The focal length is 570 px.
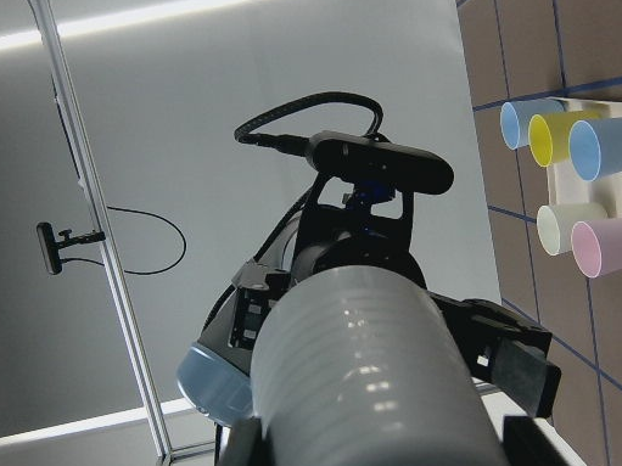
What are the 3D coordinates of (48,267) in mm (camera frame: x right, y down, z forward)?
(-604, 79, 1338)

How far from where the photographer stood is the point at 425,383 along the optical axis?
0.135m

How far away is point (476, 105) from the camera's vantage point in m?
1.304

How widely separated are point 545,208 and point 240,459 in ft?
2.637

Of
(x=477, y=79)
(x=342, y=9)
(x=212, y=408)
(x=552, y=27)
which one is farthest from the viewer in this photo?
(x=342, y=9)

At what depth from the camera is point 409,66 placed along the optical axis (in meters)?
2.093

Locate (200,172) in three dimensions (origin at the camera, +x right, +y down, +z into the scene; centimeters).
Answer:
(-41.6, -22.9, 216.2)

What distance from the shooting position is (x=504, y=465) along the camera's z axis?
0.404 feet

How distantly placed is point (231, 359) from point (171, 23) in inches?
74.51

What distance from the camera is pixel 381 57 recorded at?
2090 millimetres

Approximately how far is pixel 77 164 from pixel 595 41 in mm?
1108

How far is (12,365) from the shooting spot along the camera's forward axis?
2381 millimetres

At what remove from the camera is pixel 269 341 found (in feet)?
0.564

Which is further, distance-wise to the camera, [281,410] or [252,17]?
[252,17]

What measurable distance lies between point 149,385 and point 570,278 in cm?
104.3

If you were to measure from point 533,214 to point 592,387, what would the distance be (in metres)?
0.338

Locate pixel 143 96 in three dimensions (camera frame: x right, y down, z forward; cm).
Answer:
(-61.5, -50.0, 212.1)

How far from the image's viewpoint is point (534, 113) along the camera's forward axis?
34.46 inches

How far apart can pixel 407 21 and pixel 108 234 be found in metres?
1.328

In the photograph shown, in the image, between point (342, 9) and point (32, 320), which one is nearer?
point (342, 9)

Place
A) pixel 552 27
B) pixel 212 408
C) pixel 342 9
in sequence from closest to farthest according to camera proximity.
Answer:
pixel 212 408 → pixel 552 27 → pixel 342 9

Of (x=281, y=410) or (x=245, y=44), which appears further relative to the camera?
(x=245, y=44)

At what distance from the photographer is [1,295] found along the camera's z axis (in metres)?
2.321
